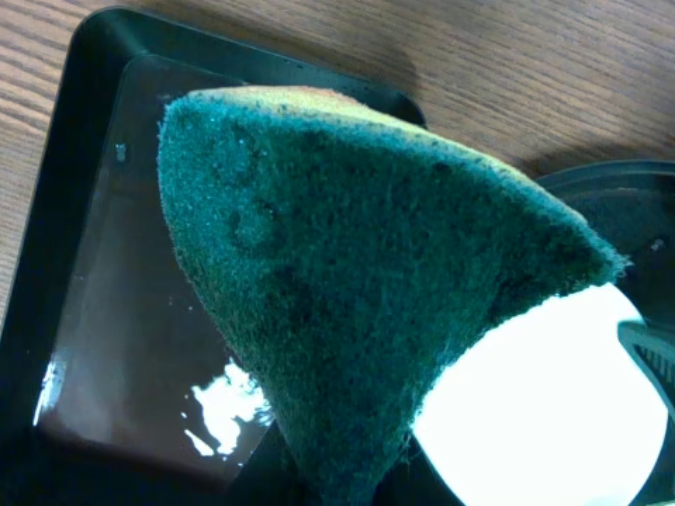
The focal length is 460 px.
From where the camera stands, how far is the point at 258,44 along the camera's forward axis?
0.269 metres

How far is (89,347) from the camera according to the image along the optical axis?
0.278 m

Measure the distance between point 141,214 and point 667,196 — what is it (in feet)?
1.058

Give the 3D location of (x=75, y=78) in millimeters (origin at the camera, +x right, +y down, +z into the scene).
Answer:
(-137, -92, 238)

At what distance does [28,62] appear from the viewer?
0.265 metres

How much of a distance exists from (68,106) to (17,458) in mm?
208

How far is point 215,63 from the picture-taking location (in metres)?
0.261

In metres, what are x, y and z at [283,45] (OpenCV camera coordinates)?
(-0.032, -0.123, 0.270)

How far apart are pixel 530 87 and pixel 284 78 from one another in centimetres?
15.0

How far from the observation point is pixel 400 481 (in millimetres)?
62

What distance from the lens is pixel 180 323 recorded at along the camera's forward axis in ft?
0.915

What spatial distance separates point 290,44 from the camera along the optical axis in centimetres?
27.0

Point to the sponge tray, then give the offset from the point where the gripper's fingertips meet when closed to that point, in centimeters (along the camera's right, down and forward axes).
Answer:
(97, 281), offset (-14.4, -1.6, 18.0)

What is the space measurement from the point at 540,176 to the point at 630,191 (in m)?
0.055

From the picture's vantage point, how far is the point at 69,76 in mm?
233
